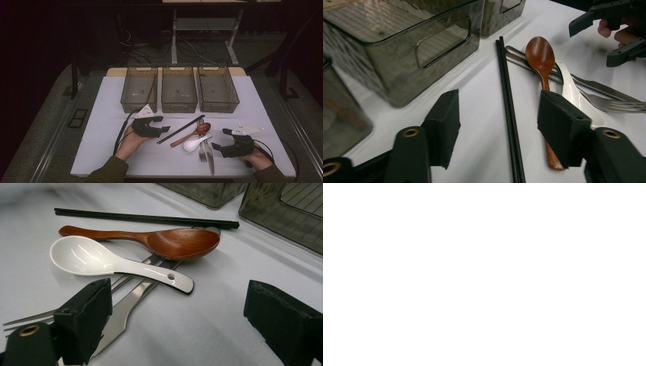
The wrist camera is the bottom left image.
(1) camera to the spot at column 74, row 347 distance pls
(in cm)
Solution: Roughly 6.0 centimetres.
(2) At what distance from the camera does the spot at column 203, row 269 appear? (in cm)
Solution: Roughly 15.4 centimetres.
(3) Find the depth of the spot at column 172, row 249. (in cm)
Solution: Roughly 14.5 centimetres.
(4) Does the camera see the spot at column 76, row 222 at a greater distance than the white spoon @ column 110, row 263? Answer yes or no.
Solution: Yes.
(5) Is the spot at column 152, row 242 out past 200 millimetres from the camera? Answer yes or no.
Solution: No.
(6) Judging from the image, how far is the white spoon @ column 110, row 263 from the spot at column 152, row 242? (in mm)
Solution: Roughly 43 millimetres.
